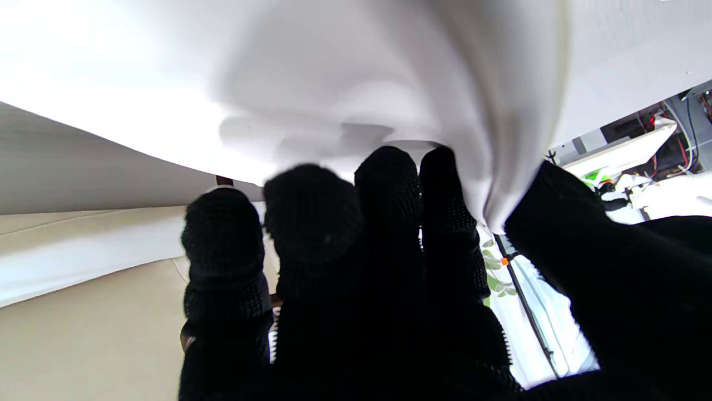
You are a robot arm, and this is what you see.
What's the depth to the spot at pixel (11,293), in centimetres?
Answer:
About 31cm.
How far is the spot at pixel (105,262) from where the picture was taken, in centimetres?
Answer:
The depth is 37cm.
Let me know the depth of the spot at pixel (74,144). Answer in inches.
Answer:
Estimated at 10in.
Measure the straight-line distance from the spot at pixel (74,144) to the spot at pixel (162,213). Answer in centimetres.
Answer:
Around 20cm, point to point.
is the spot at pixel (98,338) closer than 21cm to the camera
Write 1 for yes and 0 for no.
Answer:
0
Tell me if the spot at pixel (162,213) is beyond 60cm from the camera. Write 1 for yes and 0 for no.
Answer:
0
